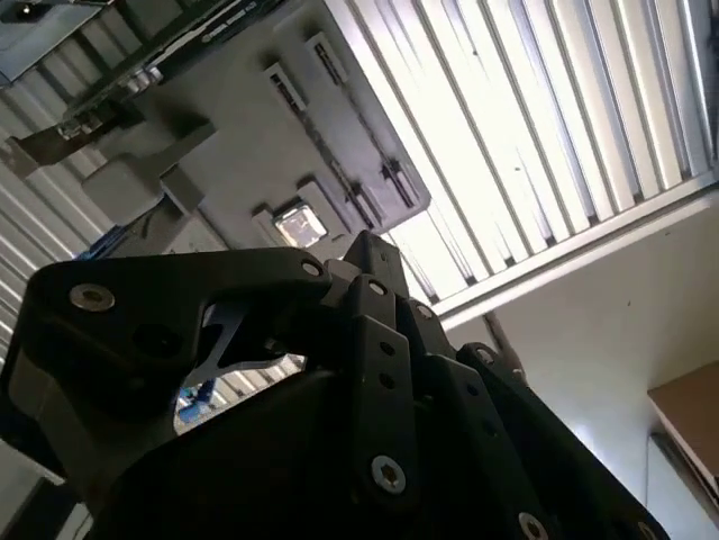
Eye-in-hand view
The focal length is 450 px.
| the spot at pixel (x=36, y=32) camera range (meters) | 0.299 |
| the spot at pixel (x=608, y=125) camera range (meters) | 0.351 |
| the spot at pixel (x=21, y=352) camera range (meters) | 0.069 |
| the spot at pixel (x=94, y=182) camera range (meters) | 0.219 |
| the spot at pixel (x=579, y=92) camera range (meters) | 0.339 |
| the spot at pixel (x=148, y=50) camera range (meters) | 0.318 |
